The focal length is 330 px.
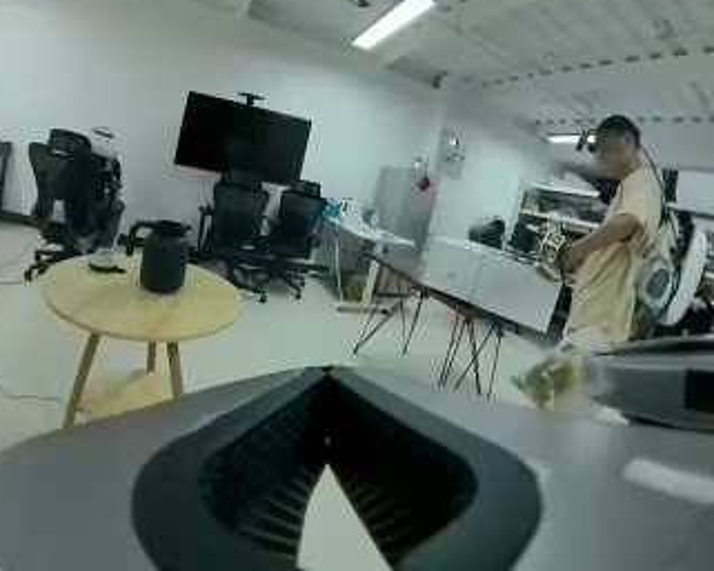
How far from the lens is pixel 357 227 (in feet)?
10.052

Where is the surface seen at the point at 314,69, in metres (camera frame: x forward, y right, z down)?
(3.234, -0.462, -2.404)

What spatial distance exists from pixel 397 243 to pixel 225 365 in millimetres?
1852

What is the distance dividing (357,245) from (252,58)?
2.436m

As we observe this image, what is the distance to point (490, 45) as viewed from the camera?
276.6cm

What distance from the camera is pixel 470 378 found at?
8.079 feet

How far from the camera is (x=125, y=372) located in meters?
1.166

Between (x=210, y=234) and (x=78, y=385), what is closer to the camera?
(x=78, y=385)

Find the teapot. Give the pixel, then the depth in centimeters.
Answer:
(163,256), 86.6 centimeters

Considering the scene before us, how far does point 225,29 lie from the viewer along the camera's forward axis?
272.5 cm

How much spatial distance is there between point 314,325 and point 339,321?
270 mm

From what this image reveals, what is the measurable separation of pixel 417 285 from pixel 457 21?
7.792ft

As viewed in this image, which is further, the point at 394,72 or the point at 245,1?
the point at 394,72

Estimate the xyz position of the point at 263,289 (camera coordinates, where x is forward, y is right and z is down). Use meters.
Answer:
(3.182, -0.893, 0.058)

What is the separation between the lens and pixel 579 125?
4281mm

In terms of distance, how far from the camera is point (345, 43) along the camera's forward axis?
3.249 meters

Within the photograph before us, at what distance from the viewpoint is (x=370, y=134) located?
12.293ft

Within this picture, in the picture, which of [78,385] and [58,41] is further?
[58,41]
